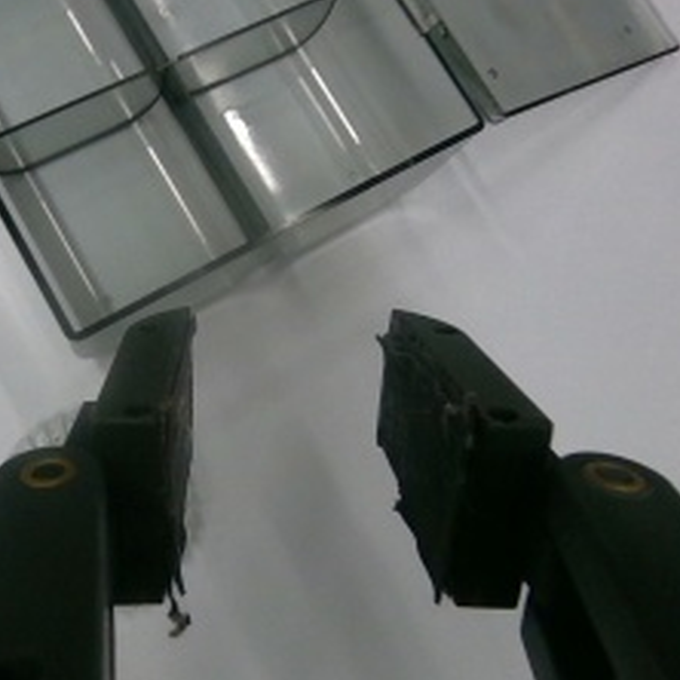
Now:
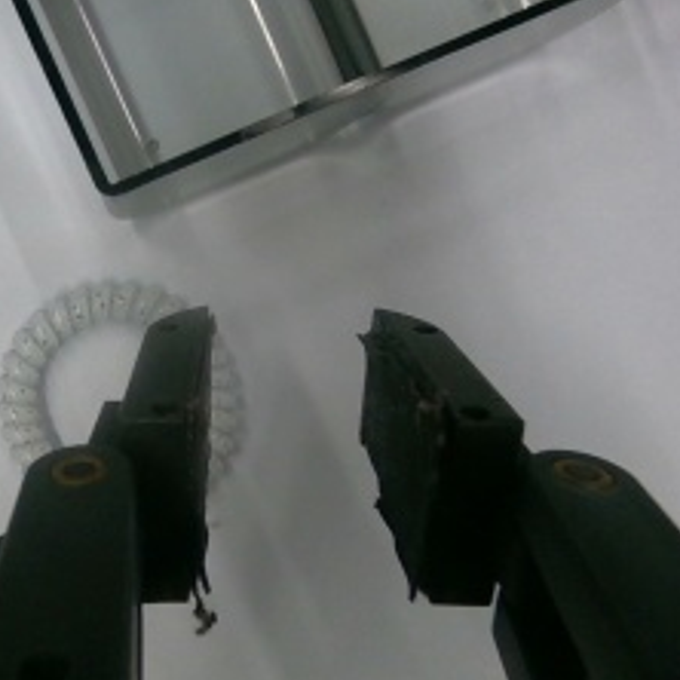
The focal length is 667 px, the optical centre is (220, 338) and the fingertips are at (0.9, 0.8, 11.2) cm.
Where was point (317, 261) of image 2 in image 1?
[248, 376]
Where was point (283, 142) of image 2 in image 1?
[207, 288]
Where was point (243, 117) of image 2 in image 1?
[175, 272]
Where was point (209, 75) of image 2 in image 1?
[147, 244]
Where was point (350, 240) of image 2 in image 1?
[272, 357]
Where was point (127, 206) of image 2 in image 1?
[89, 348]
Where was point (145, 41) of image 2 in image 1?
[95, 224]
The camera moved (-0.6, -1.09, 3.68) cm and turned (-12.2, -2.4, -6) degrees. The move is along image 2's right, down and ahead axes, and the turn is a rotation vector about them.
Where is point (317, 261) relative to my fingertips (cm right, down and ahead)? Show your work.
Same point in image 1: (248, 376)
Lens distortion: small
With the camera's turn undone = (248, 376) rotated by (12.2, 2.4, 6) degrees = (280, 238)
Shift in x = 280 - 317 = -37 px
Pixels from centre = 280 - 220 = 60 px
Depth = (focal length * move right - pixels from centre * move ahead) / shift = (667 * (-0.6) - 60 * 3.68) / (-37) = (-400.2 - 220.8) / (-37) = -621 / (-37) = 16.8 cm
Right of the camera = (x - centre x) * depth / focal length = (317 - 220) * 16.8 / 667 = 2.4 cm
Down from the camera = (y - centre y) * depth / focal length = (261 - 338) * 16.8 / 667 = -1.9 cm
Offset = (right, down, depth) - fingertips = (2.4, -1.9, 16.8) - (0.9, 0.8, 11.2) = (1.5, -2.7, 5.6) cm
Would closing now pinch that exact spot? no
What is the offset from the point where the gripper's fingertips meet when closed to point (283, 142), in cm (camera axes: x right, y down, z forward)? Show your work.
Same point in image 1: (207, 288)
Lens distortion: small
With the camera's turn undone = (207, 288) rotated by (12.2, 2.4, 6) degrees = (248, 141)
Shift in x = 248 - 283 = -35 px
Pixels from centre = 248 - 220 = 28 px
Depth = (focal length * move right - pixels from centre * move ahead) / shift = (667 * (-0.6) - 28 * 3.68) / (-35) = (-400.2 - 103.04) / (-35) = -503.24 / (-35) = 14.4 cm
Right of the camera = (x - centre x) * depth / focal length = (283 - 220) * 14.4 / 667 = 1.4 cm
Down from the camera = (y - centre y) * depth / focal length = (142 - 338) * 14.4 / 667 = -4.2 cm
Offset = (right, down, depth) - fingertips = (1.4, -4.2, 14.4) - (0.9, 0.8, 11.2) = (0.5, -5.0, 3.2) cm
Would closing now pinch that exact spot? no
